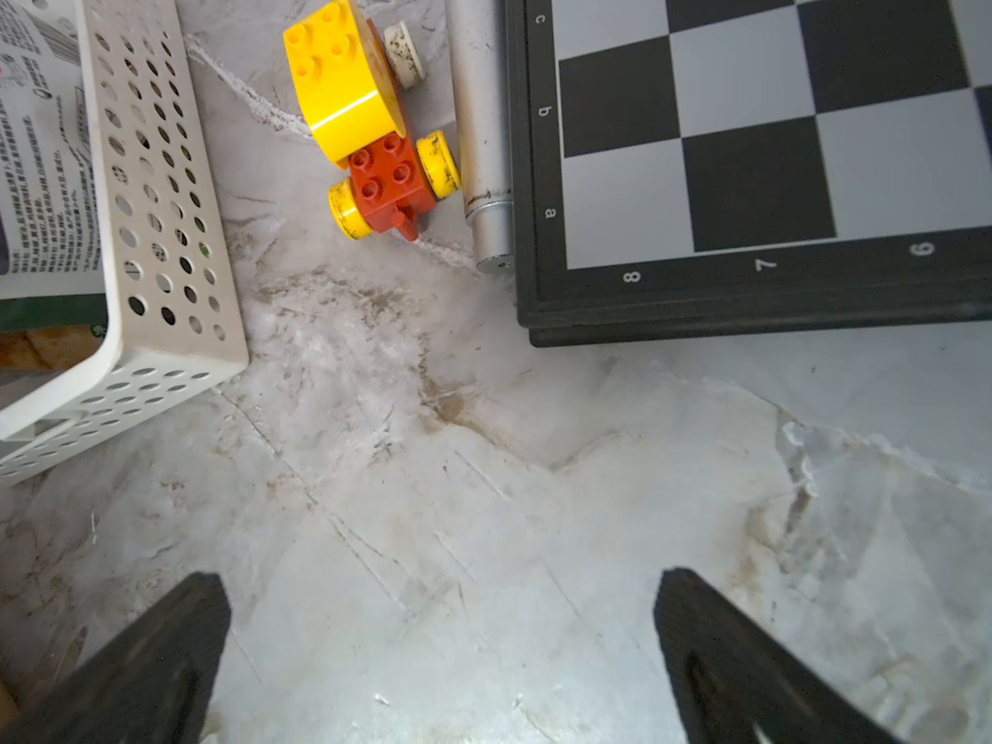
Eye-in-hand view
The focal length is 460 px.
Quick one: lateral offset from the jaws to the silver tube @ <477, 102> in centimetres? -> right by 1.3 cm
Project the fingertip-to-silver tube @ <477, 102> vector onto the approach axis: how long is it in centimetres? -> 15.6 cm
vertical offset of the silver tube @ <477, 102> from the tool axis in the end effector's frame in centimetres? -> up by 8.3 cm
